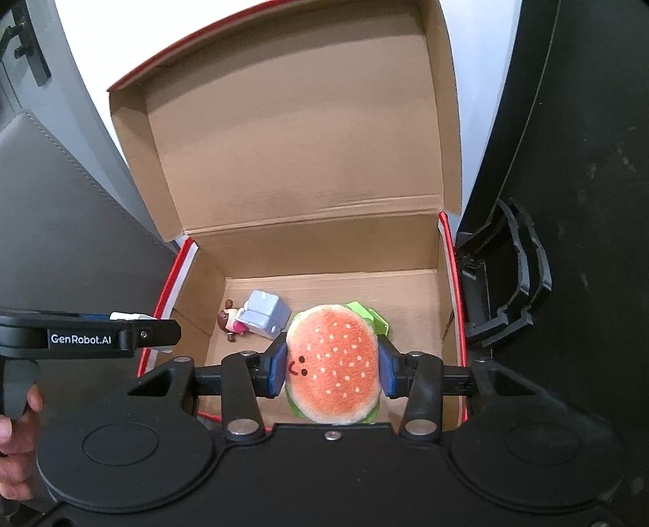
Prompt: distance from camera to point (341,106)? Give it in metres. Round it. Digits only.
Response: 0.24

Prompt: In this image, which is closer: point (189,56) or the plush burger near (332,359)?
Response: plush burger near (332,359)

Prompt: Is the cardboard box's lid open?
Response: Yes, it is open

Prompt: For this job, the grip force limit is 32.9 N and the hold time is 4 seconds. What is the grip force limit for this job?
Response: 32.9 N

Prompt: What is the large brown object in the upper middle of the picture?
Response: It is the raised lid of a cardboard box.

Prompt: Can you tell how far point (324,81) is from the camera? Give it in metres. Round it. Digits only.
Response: 0.23

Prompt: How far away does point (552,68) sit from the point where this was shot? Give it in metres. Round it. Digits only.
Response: 0.17

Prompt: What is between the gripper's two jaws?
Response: An orange toy with white dots

